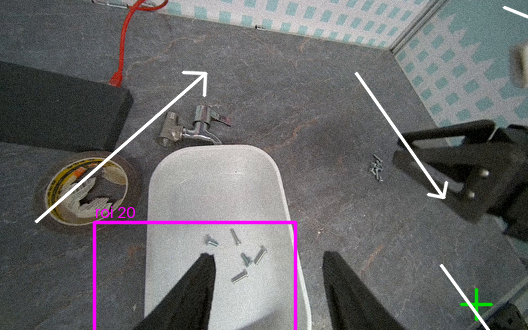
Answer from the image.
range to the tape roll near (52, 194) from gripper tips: 283 millimetres.
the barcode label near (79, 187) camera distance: 232 millimetres.
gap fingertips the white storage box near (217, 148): 182 millimetres.
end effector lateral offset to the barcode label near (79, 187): 236 millimetres left.
